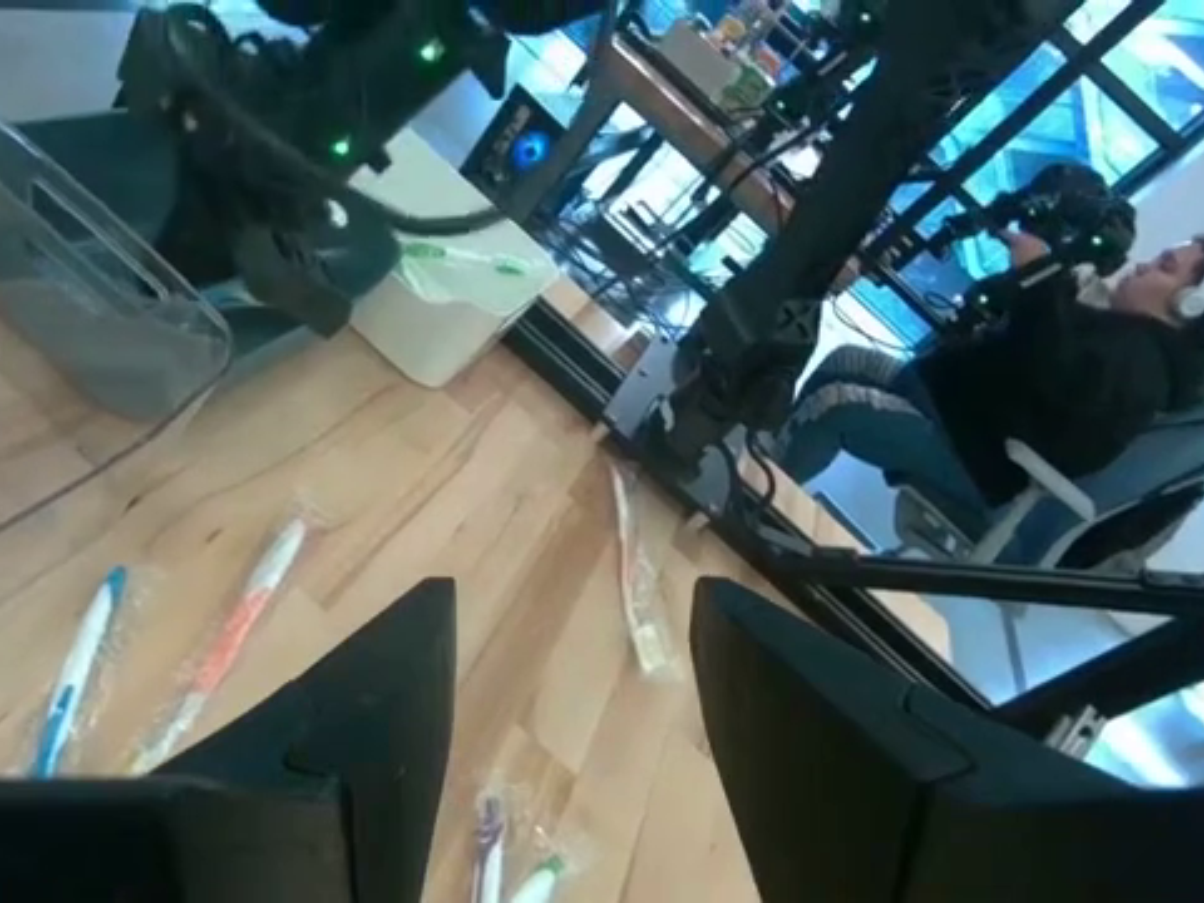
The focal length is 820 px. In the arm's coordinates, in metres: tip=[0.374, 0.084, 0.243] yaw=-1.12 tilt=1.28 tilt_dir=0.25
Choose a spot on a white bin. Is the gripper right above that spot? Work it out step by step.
White bin: at (435, 329)
Going straight down, the gripper lands: below the image
Error right in the image ≈ 0.052 m
Error up in the image ≈ 0.389 m
Image right, in the arm's axes = (cos(yaw), sin(yaw)) = (cos(-1.12), sin(-1.12)) = (0.436, -0.900)
Image up, in the arm's axes = (-sin(yaw), cos(yaw)) = (0.900, 0.436)
Move = error right × image right + error up × image up = 0.052 × (0.436, -0.900) + 0.389 × (0.900, 0.436) = (0.373, 0.123) m
New position = tip + move = (0.374, 0.084) + (0.373, 0.123) = (0.747, 0.207) m
Length of the move = √(0.373² + 0.123²) = 0.393 m
Lined up (within 0.02 m)? 0.393 ≥ 0.02, so no
